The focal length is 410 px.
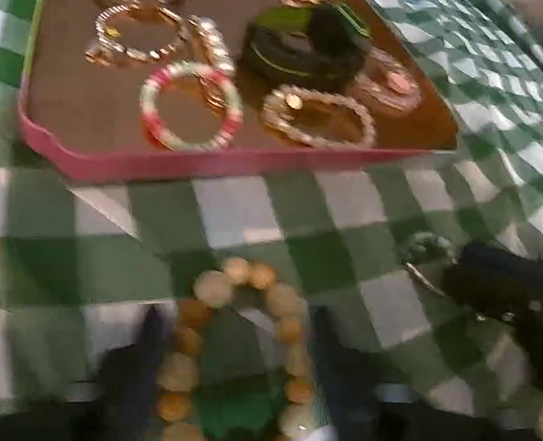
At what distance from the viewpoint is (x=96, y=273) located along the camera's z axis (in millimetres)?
129

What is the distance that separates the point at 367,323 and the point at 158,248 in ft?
0.30

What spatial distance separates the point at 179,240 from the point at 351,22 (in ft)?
0.53

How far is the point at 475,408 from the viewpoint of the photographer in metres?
0.16

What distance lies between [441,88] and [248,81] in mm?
177

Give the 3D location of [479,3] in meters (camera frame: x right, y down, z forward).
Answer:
(0.353, -0.350, 0.536)

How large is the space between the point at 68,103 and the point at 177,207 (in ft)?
0.24

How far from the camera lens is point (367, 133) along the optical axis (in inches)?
8.59

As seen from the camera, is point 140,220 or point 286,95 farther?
point 286,95

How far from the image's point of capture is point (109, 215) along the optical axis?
0.14 meters

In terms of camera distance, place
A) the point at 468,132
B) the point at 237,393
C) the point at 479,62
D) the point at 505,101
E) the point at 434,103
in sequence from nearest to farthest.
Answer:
the point at 237,393, the point at 434,103, the point at 468,132, the point at 505,101, the point at 479,62

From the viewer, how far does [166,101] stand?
183 millimetres

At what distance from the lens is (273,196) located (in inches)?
6.94

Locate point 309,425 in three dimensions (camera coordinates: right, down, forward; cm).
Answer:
(1.4, 7.0, 12.7)

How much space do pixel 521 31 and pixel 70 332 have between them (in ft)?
2.16

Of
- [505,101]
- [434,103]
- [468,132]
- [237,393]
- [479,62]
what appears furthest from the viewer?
[479,62]

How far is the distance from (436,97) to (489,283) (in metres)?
0.14

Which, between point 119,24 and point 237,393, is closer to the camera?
point 237,393

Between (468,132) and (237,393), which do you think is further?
(468,132)

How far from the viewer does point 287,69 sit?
0.21 meters

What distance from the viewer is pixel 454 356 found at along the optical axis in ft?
0.56

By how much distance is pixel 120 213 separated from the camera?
14.4cm

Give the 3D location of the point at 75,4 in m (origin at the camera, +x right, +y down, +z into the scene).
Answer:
(-0.114, -0.129, 0.195)
